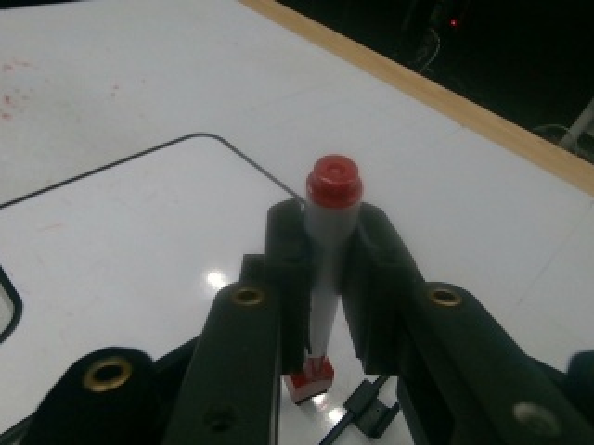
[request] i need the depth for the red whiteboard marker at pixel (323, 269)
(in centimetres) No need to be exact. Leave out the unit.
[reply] 9
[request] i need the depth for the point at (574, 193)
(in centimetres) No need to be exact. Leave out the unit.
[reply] 32
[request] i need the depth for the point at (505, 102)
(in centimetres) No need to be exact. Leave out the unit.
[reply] 161
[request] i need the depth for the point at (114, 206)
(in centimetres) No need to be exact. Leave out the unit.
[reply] 23
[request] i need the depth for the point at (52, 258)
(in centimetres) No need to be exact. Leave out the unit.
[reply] 20
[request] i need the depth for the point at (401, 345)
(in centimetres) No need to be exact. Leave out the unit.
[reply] 8
